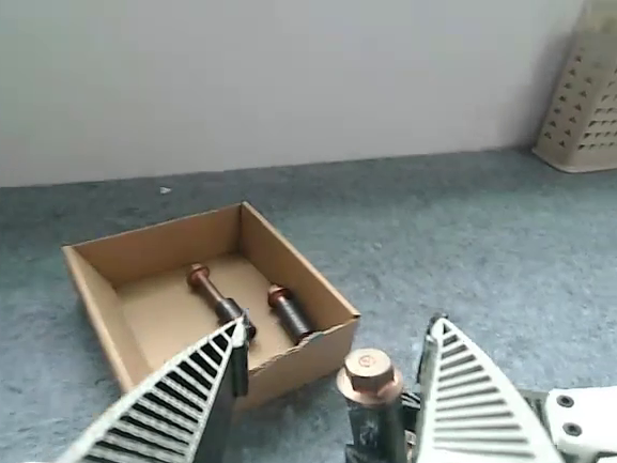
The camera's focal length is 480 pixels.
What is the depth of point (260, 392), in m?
0.302
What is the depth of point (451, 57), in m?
0.537
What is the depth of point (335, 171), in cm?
56.1
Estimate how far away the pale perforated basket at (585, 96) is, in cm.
56.4
